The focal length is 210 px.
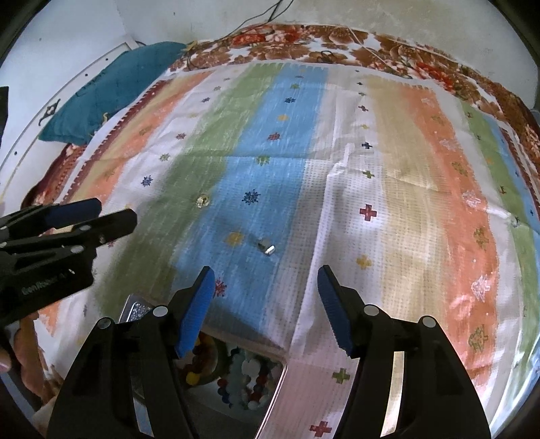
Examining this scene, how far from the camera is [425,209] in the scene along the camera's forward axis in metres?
0.204

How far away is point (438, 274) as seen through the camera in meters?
0.169

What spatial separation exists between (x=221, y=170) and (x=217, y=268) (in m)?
0.142

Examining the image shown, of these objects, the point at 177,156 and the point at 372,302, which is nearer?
the point at 372,302

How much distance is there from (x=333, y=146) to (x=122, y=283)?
33.9 cm

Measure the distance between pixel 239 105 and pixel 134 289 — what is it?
14.45 inches

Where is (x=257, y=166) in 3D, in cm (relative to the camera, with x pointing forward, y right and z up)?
(27.3, -1.6, 7.3)

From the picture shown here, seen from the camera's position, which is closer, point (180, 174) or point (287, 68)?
point (180, 174)

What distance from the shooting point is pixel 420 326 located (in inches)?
2.36

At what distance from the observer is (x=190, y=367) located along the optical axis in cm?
15.3

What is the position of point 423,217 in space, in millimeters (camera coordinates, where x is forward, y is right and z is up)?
(200, 184, 4)

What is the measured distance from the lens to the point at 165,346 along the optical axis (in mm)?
57

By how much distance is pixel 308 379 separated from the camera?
14.4cm

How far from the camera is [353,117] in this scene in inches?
11.91

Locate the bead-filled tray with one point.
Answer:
[270, 398]

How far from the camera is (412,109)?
31.2 cm

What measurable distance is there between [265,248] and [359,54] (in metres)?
0.650
